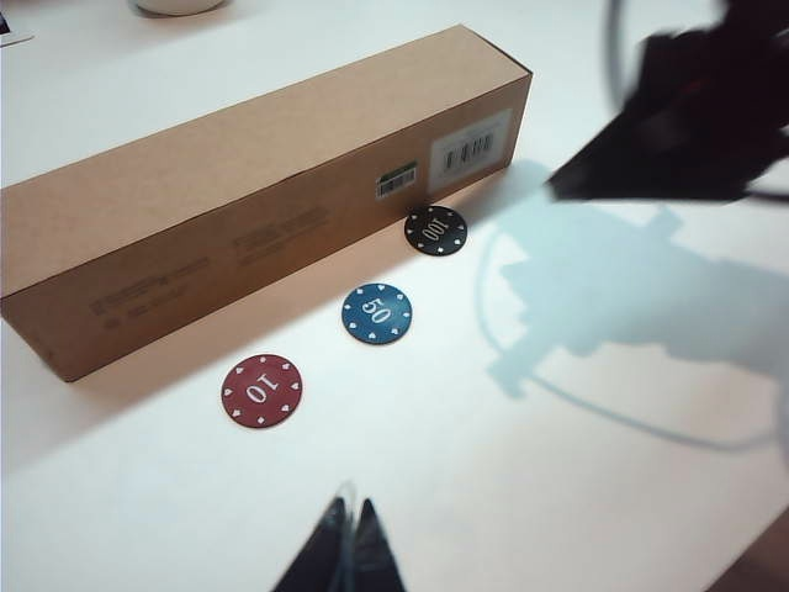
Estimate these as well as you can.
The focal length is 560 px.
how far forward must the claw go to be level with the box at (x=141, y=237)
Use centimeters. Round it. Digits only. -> 16
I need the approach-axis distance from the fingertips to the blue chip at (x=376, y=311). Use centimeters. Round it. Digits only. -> 20
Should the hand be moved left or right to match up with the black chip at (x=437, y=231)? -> right
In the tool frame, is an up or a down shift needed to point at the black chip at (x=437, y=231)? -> down
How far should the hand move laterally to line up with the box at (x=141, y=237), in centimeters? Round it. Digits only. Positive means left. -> 11
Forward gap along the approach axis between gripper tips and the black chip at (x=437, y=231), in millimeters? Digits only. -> 252
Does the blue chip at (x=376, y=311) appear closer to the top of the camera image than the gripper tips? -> yes
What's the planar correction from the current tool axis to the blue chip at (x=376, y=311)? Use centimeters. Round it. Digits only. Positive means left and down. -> [1, 7]
